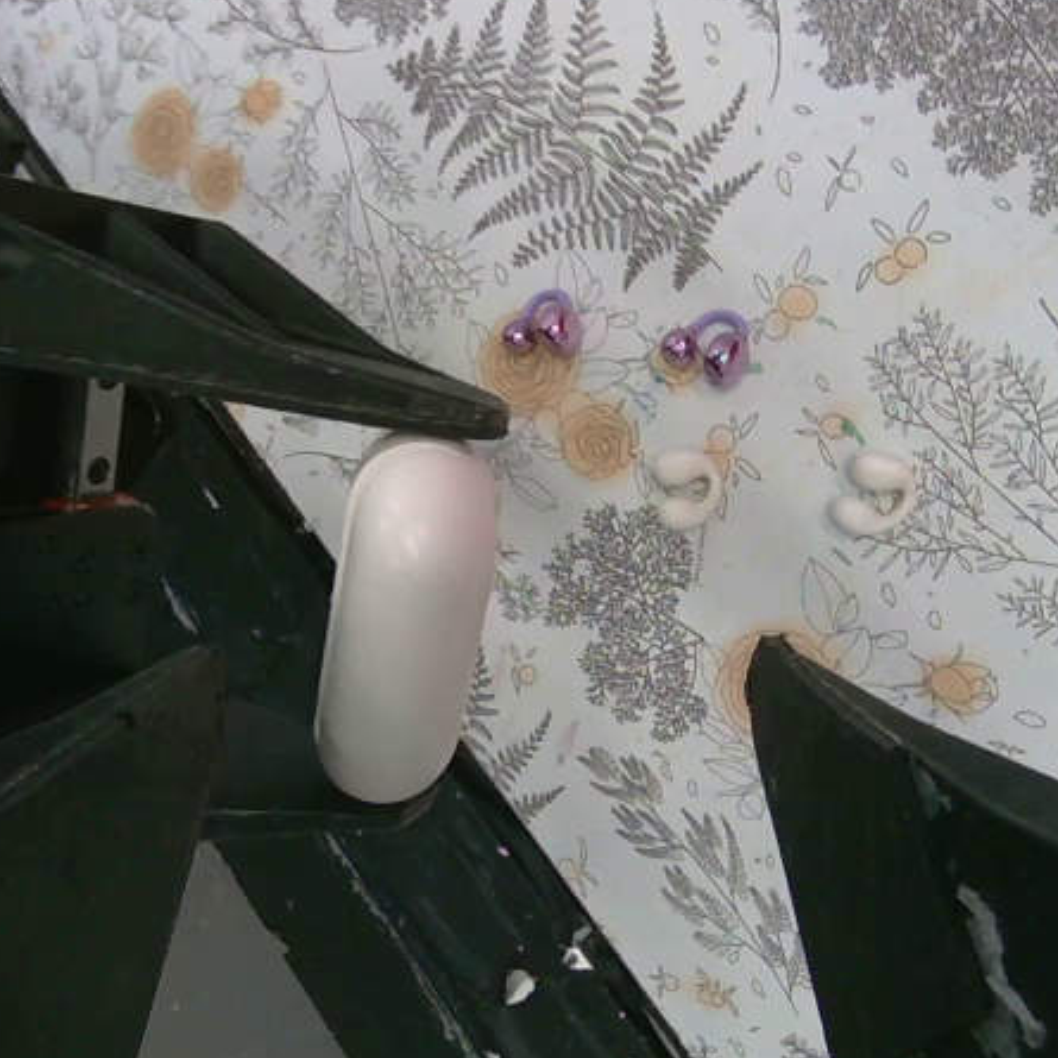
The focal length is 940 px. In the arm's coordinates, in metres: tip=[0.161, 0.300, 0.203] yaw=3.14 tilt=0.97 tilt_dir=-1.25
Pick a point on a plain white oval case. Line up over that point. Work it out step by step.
Plain white oval case: pixel (417, 557)
Spot straight below the gripper: (728, 613)
Offset right in the picture ≈ -0.006 m
Offset up in the picture ≈ 0.017 m
Picture right, in the arm's axes = (cos(yaw), sin(yaw)) = (cos(3.14), sin(3.14)) = (-1.000, 0.002)
Picture up, in the arm's axes = (-sin(yaw), cos(yaw)) = (-0.002, -1.000)
Move = offset right · picture right + offset up · picture up = -0.006 · (-1.000, 0.002) + 0.017 · (-0.002, -1.000) = (0.006, -0.017) m
New position = tip + move = (0.161, 0.300) + (0.006, -0.017) = (0.167, 0.283) m
Distance to move = √(0.006² + (-0.017)²) = 0.018 m
Lined up before moving (within 0.02 m)? 0.018 < 0.02, so yes
